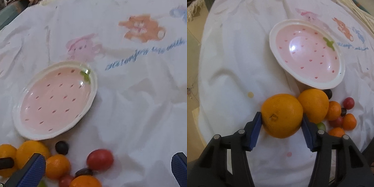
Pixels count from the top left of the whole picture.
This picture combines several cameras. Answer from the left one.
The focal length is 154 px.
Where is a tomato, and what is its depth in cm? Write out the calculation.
Position in the image: (100, 159)
Opposite edges: (86, 160), (114, 160)
Size in pixels = 114 - 86 = 28 px
Real size ≈ 3.9 cm
Depth = focal length × real size / size in pixels = 154 × 3.9 / 28 = 21.4 cm
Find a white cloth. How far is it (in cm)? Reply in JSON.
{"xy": [164, 107], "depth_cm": 22.8}
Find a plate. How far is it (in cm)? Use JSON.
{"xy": [40, 137], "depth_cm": 24.2}
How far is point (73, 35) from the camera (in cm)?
42.7
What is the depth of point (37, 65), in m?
0.393
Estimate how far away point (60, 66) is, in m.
0.345
